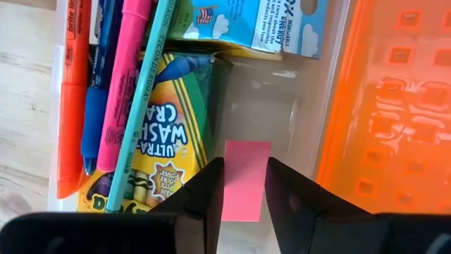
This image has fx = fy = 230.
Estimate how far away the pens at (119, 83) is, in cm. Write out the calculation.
Actual size ~ 1.1 cm
Endpoints: (110, 82), (133, 86)
Size in the image = sqrt((133 - 110)**2 + (86 - 82)**2) = 23 px
Distance = focal length * actual size / size in the image = 230 * 1.1 / 23 = 11.0 cm
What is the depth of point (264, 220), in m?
0.142
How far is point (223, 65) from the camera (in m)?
0.124
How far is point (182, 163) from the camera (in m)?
0.118
